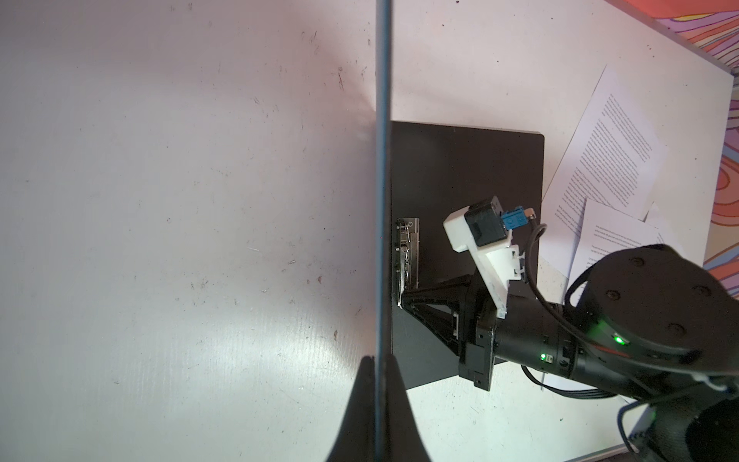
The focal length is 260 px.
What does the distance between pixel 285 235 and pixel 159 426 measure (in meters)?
0.200

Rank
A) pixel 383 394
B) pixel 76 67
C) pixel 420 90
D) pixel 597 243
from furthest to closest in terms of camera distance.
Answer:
pixel 597 243, pixel 420 90, pixel 76 67, pixel 383 394

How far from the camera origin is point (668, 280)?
0.485 feet

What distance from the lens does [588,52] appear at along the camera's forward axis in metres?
0.383

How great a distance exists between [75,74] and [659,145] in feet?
2.581

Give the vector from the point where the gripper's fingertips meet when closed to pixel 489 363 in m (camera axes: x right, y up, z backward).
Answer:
(0.100, -0.056, -0.124)

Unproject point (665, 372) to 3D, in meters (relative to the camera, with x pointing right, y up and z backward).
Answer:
(0.187, -0.087, -0.164)

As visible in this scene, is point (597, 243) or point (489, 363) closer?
point (489, 363)

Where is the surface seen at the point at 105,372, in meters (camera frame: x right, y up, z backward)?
(-0.230, -0.117, -0.223)

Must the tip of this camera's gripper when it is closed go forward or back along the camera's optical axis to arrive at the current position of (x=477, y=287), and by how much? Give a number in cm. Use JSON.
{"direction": "forward", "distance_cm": 14.7}

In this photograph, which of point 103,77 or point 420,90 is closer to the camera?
point 103,77

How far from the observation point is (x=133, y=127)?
21.6cm

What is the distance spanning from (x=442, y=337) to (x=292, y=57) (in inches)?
11.93

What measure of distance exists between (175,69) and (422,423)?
45.2 centimetres

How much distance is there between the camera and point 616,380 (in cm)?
19.4

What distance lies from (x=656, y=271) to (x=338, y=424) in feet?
1.034

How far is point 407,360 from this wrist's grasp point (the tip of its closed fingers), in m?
0.252

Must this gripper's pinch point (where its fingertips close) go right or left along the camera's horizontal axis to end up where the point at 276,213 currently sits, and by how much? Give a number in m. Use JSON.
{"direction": "left", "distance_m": 0.094}

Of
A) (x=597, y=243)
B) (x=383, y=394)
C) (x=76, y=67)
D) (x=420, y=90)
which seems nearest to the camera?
(x=383, y=394)

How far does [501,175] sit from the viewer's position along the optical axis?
347mm

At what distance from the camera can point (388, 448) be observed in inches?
2.33

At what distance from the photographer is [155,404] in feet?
0.779

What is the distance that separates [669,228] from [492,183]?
1.427 ft

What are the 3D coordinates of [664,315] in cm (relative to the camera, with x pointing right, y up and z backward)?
(16.1, -4.5, -14.1)

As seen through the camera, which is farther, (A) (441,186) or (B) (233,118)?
(A) (441,186)

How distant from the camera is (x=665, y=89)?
0.450 m

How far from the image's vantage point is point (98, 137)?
0.687 ft
